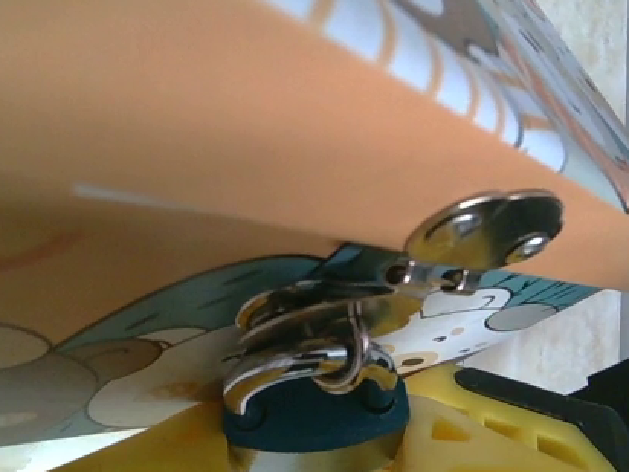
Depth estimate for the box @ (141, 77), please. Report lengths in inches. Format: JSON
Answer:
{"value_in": 1.4}
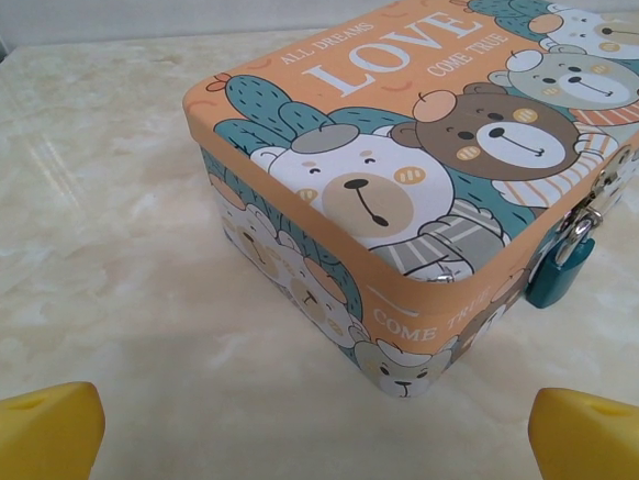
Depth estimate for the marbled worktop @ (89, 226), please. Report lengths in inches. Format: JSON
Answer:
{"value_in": 8.8}
